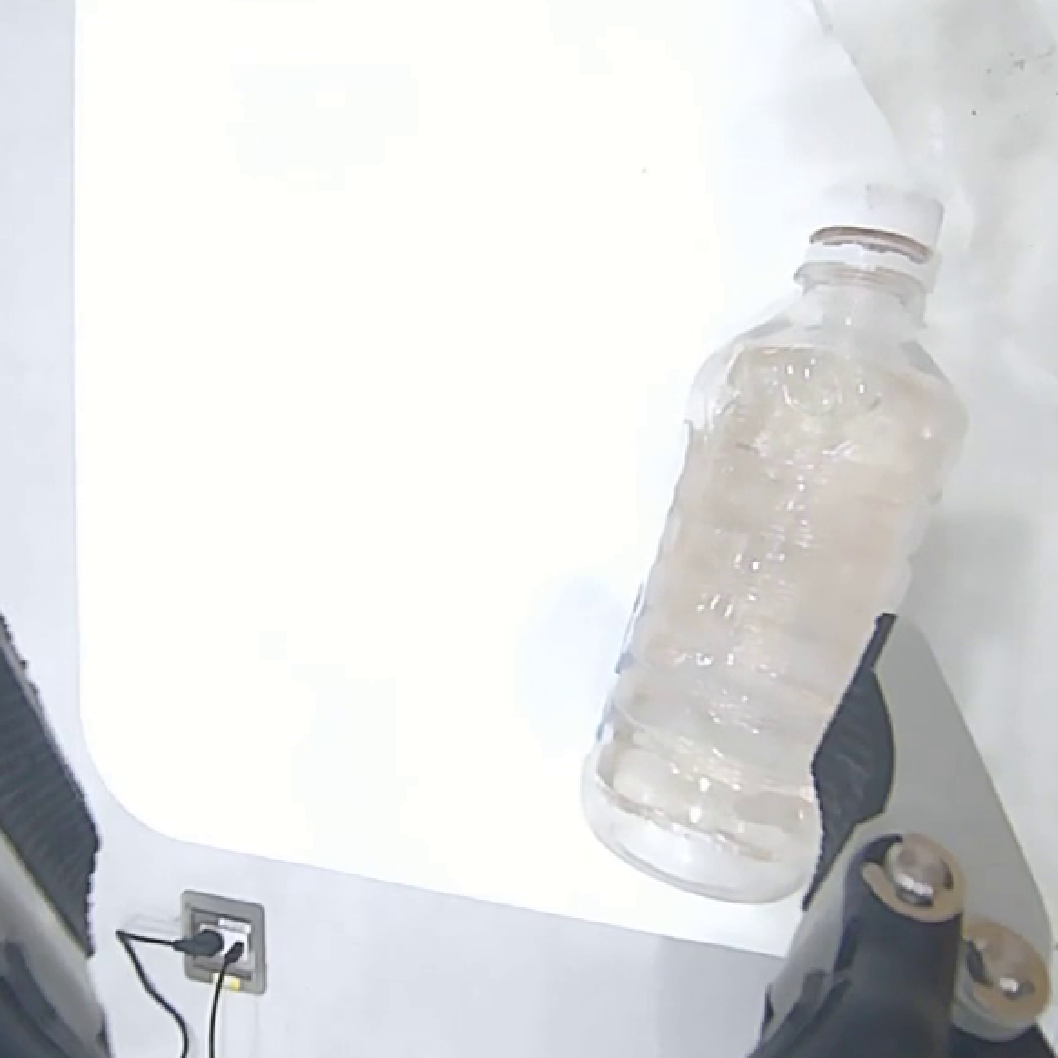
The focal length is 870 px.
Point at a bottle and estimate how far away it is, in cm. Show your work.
Position in the image: (820, 422)
Edges: (668, 880), (902, 194)
Size in pixels = √((902 − 668)² + (880 − 194)²) = 725 px
Real size ≈ 17.8 cm
Distance = focal length × real size ÷ size in pixels = 870 × 17.8 ÷ 725 = 21.4 cm
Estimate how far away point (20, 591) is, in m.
1.090
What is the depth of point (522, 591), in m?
0.286
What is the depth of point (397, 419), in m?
0.294
